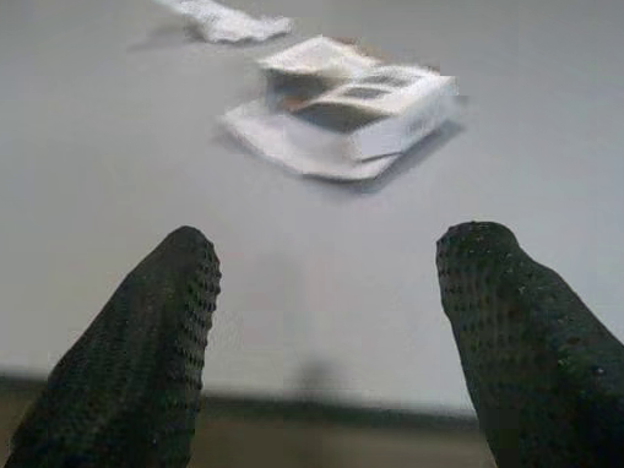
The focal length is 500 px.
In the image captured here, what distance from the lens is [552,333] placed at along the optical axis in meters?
0.067

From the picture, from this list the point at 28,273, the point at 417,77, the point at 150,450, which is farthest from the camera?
the point at 417,77

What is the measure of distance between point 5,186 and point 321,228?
0.496ft

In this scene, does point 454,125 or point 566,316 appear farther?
point 454,125

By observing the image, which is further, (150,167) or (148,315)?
(150,167)

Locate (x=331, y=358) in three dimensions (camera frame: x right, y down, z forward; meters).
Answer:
(0.006, 0.039, 0.159)

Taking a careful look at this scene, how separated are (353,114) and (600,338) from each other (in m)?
0.218

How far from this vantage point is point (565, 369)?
6.4 centimetres

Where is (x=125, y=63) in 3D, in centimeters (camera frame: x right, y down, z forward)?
(-14.0, -12.9, 36.3)

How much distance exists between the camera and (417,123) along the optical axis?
26.7 cm

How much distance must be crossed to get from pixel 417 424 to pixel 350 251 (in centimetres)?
7.3

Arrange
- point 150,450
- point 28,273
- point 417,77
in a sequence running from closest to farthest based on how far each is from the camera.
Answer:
1. point 150,450
2. point 28,273
3. point 417,77

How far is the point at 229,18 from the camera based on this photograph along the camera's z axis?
16.58 inches

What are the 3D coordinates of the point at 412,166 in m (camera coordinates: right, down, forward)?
(0.051, -0.035, 0.255)

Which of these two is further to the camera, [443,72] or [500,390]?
[443,72]

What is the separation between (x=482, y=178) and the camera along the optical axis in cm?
24.8

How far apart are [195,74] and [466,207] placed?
0.724 feet

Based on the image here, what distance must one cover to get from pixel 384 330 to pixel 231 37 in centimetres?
32.3

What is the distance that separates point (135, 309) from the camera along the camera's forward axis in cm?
7.0

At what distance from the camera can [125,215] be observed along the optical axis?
0.214m

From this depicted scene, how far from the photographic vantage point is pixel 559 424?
0.064 metres

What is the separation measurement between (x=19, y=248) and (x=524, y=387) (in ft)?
0.630

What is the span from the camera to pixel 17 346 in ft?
0.514
